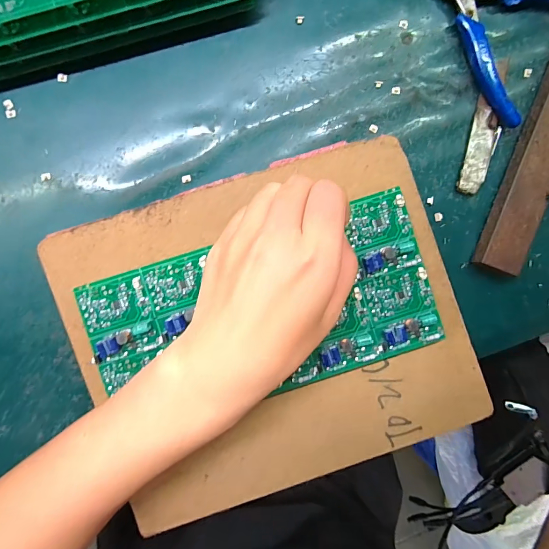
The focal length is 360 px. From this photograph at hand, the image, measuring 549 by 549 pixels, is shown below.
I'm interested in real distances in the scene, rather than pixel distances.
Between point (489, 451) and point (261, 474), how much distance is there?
1.677ft

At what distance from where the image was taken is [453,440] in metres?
0.65

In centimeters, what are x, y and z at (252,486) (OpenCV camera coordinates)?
(-1.5, 14.5, 25.0)

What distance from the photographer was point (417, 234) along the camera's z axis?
0.25 m

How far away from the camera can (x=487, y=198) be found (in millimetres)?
266

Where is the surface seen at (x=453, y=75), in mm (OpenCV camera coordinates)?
(135, -150, 262)

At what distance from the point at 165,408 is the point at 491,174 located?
0.900 ft

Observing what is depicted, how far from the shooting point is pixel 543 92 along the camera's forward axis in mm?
254

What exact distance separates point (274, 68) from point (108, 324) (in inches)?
8.43

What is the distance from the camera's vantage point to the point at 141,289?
0.23 m

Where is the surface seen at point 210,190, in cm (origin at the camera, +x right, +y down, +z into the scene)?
(-4.4, -5.8, 24.2)

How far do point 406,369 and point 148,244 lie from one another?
7.83 inches

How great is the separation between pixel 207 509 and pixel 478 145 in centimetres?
32.4

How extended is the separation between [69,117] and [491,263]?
12.62 inches

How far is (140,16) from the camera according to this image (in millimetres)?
231

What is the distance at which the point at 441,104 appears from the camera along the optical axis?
26.1 centimetres

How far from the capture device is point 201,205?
0.793ft

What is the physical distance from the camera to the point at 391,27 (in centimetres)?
25.5
